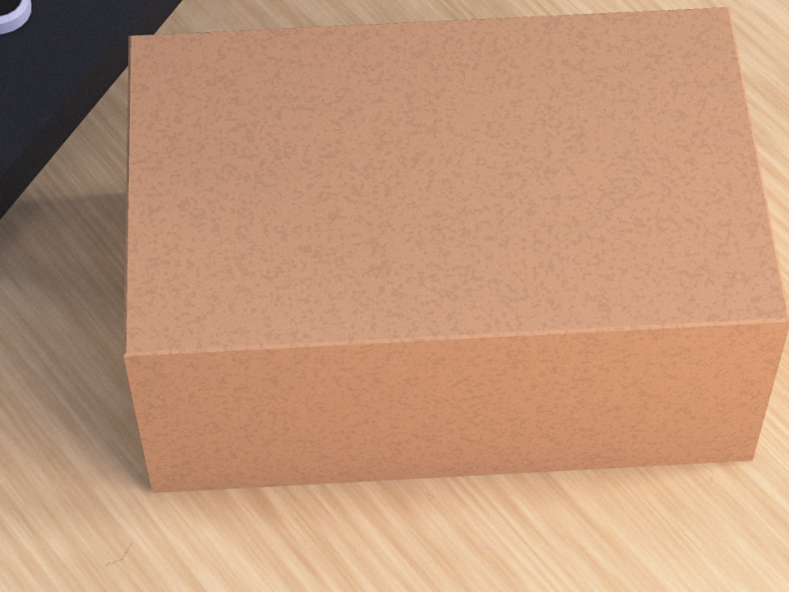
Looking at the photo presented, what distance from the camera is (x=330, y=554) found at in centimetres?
62.4

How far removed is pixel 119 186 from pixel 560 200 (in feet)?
0.565

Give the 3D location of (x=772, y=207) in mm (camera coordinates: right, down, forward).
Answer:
(125, -29, 694)

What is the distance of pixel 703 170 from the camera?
60.4 cm

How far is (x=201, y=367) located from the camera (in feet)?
1.897

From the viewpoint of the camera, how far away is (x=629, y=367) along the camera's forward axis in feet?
1.939

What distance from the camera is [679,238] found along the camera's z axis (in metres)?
0.591

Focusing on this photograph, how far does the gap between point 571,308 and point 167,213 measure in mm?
118

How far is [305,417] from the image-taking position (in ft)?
1.979

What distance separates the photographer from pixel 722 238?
0.591m

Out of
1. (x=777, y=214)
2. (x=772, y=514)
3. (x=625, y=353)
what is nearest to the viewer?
(x=625, y=353)

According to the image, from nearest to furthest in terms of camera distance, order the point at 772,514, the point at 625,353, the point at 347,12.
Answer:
the point at 625,353, the point at 772,514, the point at 347,12

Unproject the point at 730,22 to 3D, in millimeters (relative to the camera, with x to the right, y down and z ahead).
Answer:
(101, -82, 635)

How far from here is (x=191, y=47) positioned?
0.631 m

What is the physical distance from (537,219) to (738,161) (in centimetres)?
6.2

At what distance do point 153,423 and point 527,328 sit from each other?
0.112 meters

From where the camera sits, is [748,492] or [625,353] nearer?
[625,353]

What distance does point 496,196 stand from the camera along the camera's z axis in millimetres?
599

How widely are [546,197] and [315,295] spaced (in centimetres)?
7.3

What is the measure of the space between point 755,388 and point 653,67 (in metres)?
0.100

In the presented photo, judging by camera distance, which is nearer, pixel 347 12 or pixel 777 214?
pixel 777 214

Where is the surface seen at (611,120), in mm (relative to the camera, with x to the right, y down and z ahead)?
(63, -51, 615)
